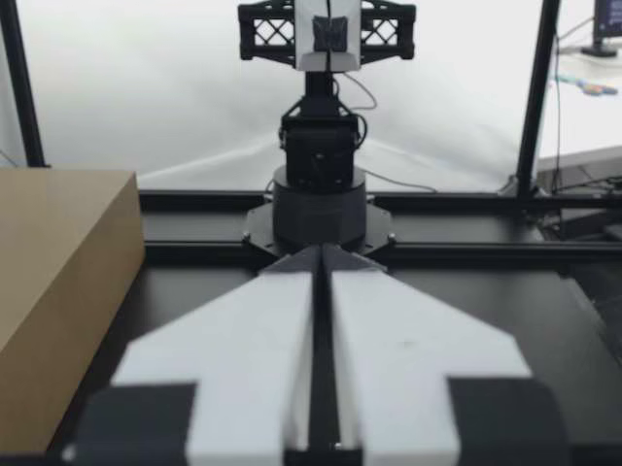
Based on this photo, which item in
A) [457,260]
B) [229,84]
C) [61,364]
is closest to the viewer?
[61,364]

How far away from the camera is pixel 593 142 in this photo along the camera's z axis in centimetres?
115.7

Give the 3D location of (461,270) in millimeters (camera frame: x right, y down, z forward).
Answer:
(161, 50, 765)

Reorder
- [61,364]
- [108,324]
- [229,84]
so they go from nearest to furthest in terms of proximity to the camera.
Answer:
[61,364]
[108,324]
[229,84]

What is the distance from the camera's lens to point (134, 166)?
38.08 inches

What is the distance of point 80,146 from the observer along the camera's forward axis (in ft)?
3.034

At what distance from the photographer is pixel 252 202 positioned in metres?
0.927

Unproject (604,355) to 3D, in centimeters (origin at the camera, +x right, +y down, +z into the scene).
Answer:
(27.5, 12.7, 62.0)

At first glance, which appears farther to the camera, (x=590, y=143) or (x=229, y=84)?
(x=590, y=143)

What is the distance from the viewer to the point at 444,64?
93.6 cm

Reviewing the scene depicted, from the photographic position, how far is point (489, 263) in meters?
0.781

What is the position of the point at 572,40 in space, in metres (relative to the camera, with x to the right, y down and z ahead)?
(0.731, -0.573, 1.866)

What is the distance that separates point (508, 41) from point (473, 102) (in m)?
0.104

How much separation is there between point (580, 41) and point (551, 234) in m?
1.231

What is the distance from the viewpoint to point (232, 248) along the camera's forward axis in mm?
791

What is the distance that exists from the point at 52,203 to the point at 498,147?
65.3 centimetres

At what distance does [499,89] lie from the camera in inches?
36.73

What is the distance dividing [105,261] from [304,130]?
254mm

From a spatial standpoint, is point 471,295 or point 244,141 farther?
point 244,141

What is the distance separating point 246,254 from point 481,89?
1.450 feet

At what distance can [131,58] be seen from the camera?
0.892 m

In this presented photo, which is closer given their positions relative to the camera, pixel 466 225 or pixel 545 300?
pixel 545 300

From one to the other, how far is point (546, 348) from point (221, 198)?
1.676 ft
